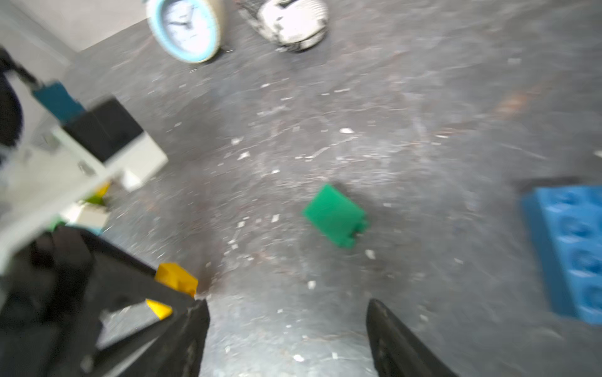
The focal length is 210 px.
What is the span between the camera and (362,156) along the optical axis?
0.187 metres

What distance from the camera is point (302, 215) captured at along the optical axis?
0.189 meters

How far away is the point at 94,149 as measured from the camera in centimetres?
10.9

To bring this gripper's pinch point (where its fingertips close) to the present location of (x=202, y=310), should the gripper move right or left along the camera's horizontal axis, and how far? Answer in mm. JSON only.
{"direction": "left", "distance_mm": 37}

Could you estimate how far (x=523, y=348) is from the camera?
0.385 ft

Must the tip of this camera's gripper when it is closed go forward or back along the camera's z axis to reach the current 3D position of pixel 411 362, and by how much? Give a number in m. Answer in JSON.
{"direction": "back", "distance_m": 0.033}

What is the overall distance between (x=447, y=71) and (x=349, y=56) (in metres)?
0.093

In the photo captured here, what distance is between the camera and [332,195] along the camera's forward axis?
169 mm

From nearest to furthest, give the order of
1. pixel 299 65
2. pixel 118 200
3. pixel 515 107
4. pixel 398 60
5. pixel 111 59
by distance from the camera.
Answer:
pixel 515 107
pixel 398 60
pixel 299 65
pixel 118 200
pixel 111 59

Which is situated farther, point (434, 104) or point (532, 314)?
point (434, 104)

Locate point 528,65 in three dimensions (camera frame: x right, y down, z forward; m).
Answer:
(0.185, -0.088, 0.163)

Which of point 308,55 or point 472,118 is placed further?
point 308,55

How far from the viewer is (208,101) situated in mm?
289

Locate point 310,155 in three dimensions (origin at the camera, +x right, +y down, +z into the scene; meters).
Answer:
(0.020, -0.031, 0.206)

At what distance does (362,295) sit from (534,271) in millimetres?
100

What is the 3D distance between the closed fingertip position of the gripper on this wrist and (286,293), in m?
0.082

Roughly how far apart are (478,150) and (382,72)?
10.7 cm

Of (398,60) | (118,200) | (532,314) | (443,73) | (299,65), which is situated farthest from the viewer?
(118,200)

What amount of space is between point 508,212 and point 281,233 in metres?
0.162

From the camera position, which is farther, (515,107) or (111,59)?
(111,59)

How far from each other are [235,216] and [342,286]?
0.385 ft

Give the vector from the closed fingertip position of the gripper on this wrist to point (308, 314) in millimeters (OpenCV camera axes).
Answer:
(14, 39, 66)

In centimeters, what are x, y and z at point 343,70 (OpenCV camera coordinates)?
(5.7, -11.7, 22.4)

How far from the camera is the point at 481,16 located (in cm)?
18.9

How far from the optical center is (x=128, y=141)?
118 millimetres

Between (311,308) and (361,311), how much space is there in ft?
0.120

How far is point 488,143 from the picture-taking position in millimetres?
155
